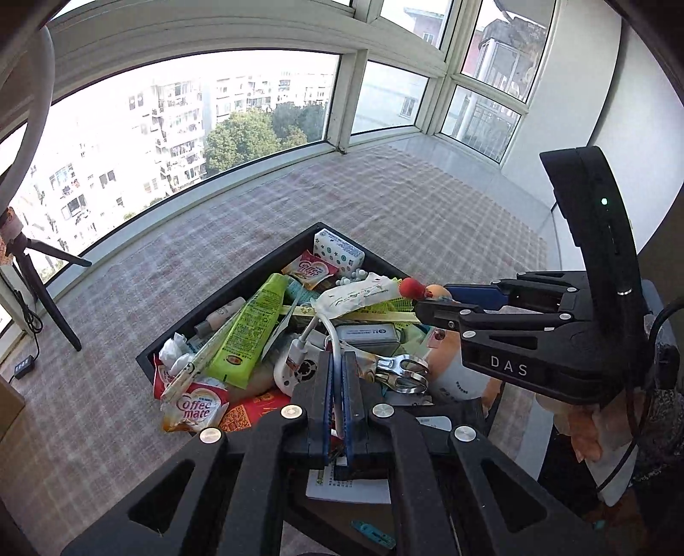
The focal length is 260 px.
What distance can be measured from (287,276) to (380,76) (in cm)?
80.2

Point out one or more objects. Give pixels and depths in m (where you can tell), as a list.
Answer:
- white cable (333, 338)
- green tube (252, 334): 0.262 m
- black tray (274, 261): 0.336 m

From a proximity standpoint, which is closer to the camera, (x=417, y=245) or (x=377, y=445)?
(x=377, y=445)

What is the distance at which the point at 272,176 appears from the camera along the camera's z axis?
55.4 cm

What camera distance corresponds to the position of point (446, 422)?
20.8 centimetres

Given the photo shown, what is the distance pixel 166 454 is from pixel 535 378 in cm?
31.8

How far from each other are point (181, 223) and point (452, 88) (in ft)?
4.24

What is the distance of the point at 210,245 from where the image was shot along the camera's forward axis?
1.280 ft

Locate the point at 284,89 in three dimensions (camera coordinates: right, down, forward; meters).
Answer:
(-0.125, -0.463, 0.467)

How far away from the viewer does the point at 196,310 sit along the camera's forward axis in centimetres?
26.3

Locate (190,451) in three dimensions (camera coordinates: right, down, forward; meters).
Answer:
(-0.041, 0.045, 0.055)

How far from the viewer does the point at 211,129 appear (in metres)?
0.41

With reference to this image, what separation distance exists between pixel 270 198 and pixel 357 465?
512 millimetres

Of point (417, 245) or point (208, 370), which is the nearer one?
point (208, 370)

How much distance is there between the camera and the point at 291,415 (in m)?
0.07

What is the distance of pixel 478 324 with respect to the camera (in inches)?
4.95

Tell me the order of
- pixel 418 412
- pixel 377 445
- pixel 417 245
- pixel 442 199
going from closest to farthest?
pixel 377 445, pixel 418 412, pixel 417 245, pixel 442 199

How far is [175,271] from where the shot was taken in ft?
1.13
